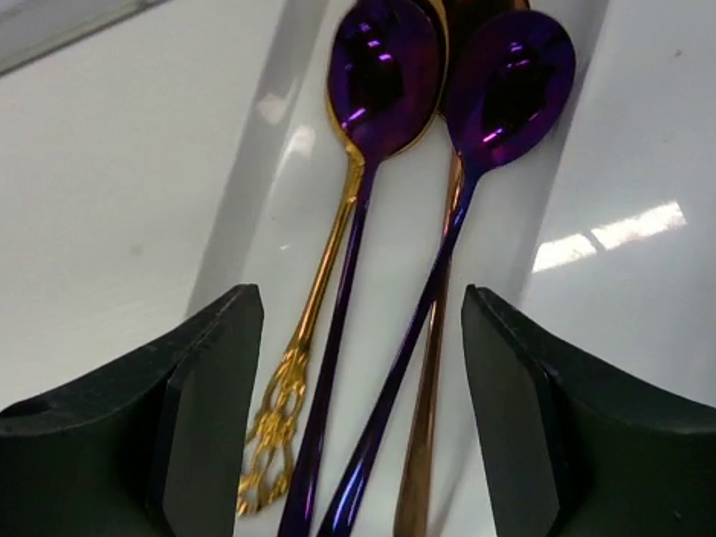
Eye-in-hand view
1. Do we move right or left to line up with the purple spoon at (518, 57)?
right
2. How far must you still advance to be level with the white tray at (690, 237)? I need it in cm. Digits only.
4.6
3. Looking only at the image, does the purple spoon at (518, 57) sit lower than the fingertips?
No
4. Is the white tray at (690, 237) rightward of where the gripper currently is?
Yes
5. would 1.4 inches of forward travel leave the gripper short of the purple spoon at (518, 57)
Yes
